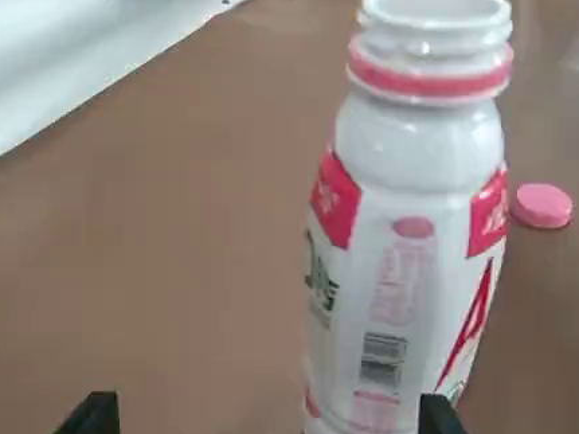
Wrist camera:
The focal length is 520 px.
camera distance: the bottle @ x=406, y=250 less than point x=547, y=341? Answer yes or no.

yes

